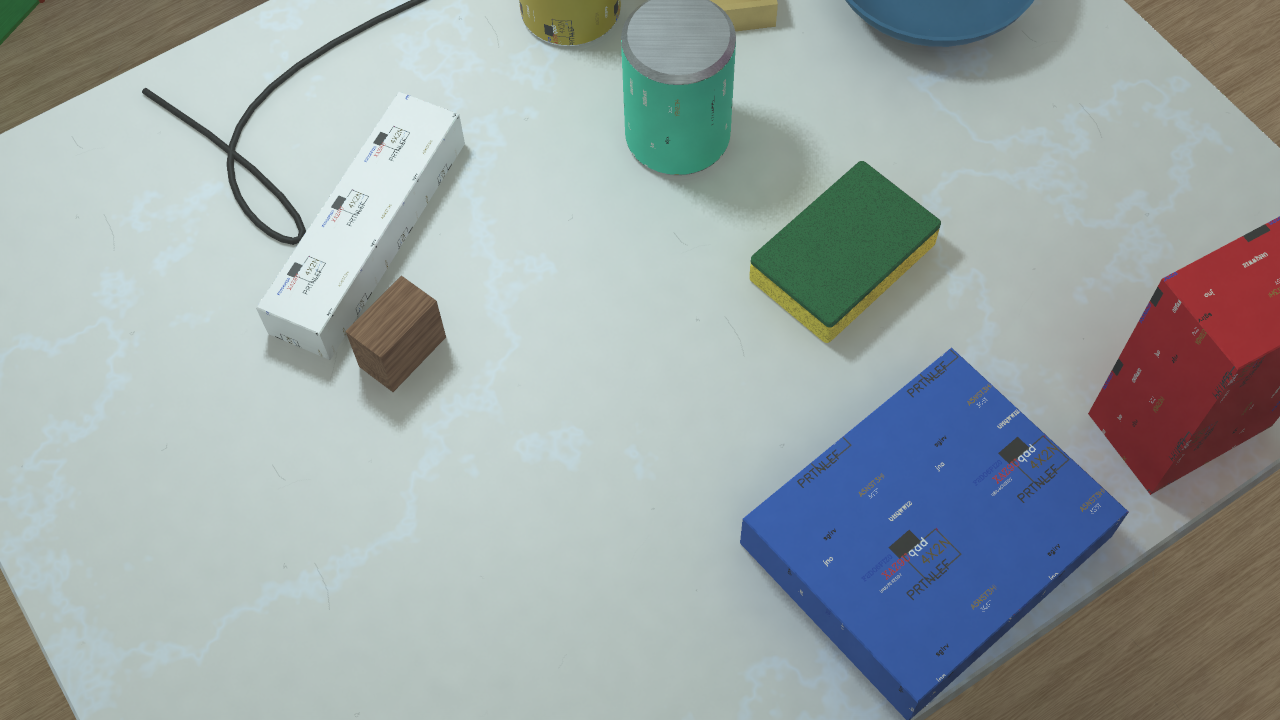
What is the true 3D distance from the box at (x=362, y=226) to the can at (x=678, y=84)? In m, please. Answer in a sentence.
The vector from the box at (x=362, y=226) to the can at (x=678, y=84) has a length of 0.227 metres.
How much distance separates the camera from the spot at pixel (x=1156, y=413)? In m, please. Answer in a sentence.
From where the picture was taken, the spot at pixel (x=1156, y=413) is about 0.917 metres away.
From the camera, how far is the block at (x=396, y=333)? In m, please. Answer in a sentence.
Relative to the camera, the block at (x=396, y=333) sits at a depth of 0.977 metres.
how far the block at (x=396, y=333) from the spot at pixel (x=327, y=243)
In m, please. Answer in a sentence.
The distance of the block at (x=396, y=333) from the spot at pixel (x=327, y=243) is about 0.091 metres.
Which one is deeper in the image, the spot at pixel (x=753, y=199) or the spot at pixel (x=210, y=678)? Answer in a sentence.
Seen from the camera, of the spot at pixel (x=210, y=678) and the spot at pixel (x=753, y=199) the further one is the spot at pixel (x=753, y=199).
Given the spot at pixel (x=837, y=564) and the spot at pixel (x=965, y=698), return the one closer to the camera. Answer in a sentence.
Weighing the spot at pixel (x=837, y=564) against the spot at pixel (x=965, y=698) for camera distance, the nearer is the spot at pixel (x=837, y=564).
What's the z-distance of the can at (x=678, y=84) from the camera? In m, please. Answer in a sentence.
The camera sees the can at (x=678, y=84) at a depth of 0.992 metres.
depth from camera for the spot at pixel (x=327, y=243)
In m, please. Answer in a sentence.
The camera is separated from the spot at pixel (x=327, y=243) by 1.023 metres.
